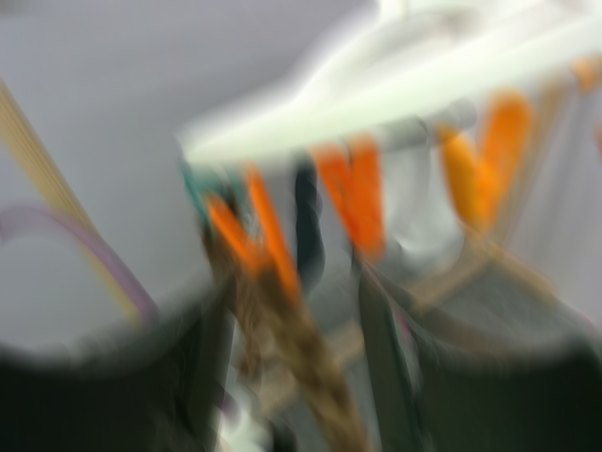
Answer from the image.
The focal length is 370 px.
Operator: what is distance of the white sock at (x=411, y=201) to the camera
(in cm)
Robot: 49.6 cm
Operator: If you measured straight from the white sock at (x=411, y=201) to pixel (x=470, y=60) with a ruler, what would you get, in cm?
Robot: 39.7 cm
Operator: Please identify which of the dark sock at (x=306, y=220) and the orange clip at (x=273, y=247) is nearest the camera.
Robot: the orange clip
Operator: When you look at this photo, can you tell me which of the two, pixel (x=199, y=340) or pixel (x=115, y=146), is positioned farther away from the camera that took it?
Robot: pixel (x=115, y=146)
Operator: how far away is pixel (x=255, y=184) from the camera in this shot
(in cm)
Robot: 16.9 cm
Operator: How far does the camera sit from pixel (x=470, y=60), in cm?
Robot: 11.2 cm
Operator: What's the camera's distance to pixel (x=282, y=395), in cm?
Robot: 56.3 cm
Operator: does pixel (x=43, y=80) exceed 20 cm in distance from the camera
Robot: yes
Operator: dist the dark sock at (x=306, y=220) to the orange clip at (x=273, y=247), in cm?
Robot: 32.4 cm
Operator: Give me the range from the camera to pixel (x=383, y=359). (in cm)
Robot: 10.2 cm
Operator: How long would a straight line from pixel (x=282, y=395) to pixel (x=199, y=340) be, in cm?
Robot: 52.0 cm
